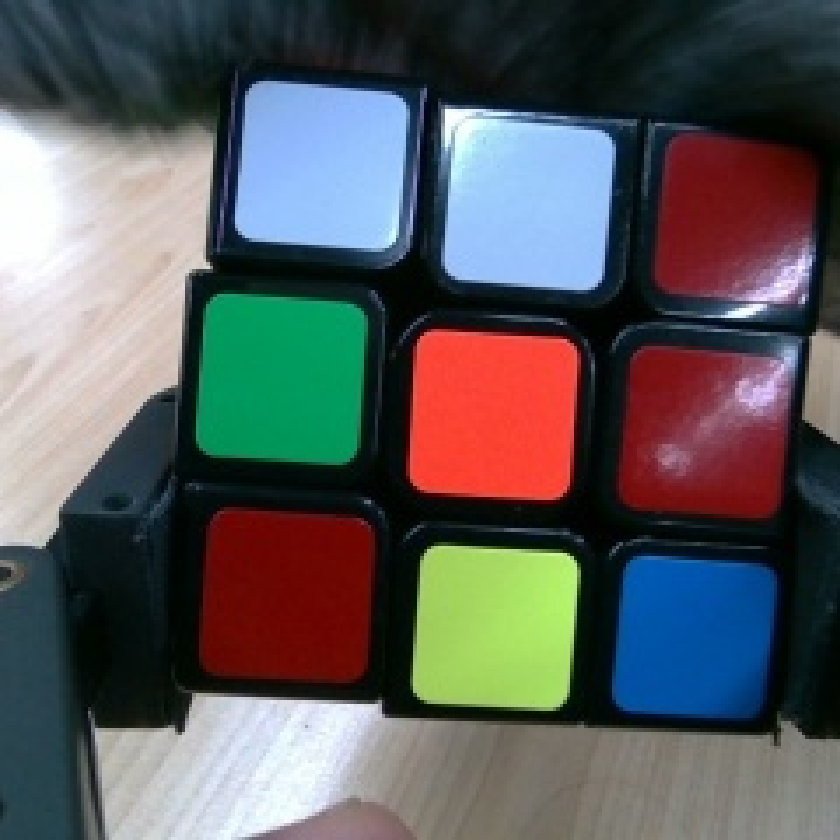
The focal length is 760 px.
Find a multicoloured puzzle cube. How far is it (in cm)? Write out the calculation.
Pixel: (505, 299)
Endpoints: (184, 378), (797, 433)
Size in the image = √((797 − 184)² + (433 − 378)²) = 615 px
Real size ≈ 6.3 cm
Distance from the camera = focal length × real size / size in the image = 760 × 6.3 / 615 = 7.8 cm
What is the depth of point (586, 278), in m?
0.08
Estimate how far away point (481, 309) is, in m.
0.08
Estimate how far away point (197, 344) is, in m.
0.08
